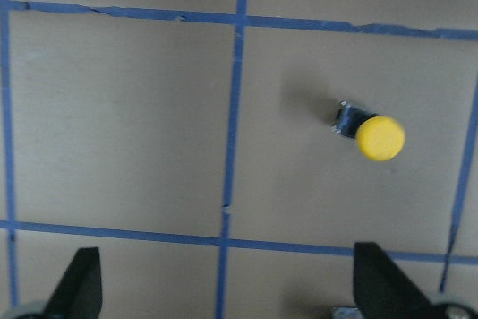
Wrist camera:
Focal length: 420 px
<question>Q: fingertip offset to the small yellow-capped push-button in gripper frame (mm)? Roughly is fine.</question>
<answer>147 right, 11 up, 198 forward</answer>
